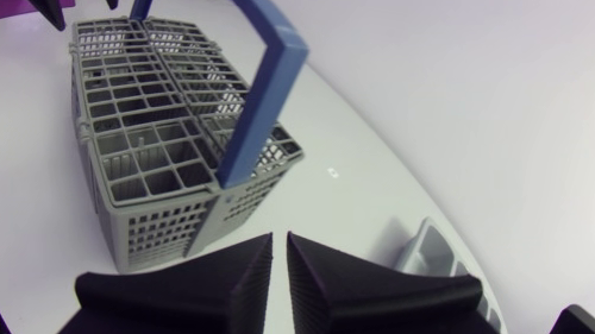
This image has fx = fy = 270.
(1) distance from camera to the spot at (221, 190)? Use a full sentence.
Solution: The camera is separated from the spot at (221, 190) by 0.148m.
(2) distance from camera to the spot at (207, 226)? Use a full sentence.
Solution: The camera is separated from the spot at (207, 226) by 0.178m.
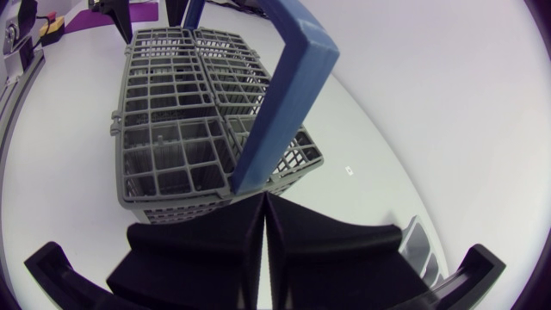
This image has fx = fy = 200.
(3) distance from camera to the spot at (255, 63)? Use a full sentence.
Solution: The camera is separated from the spot at (255, 63) by 0.203m.
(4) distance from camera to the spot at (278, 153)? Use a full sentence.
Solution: The camera is separated from the spot at (278, 153) by 0.089m.
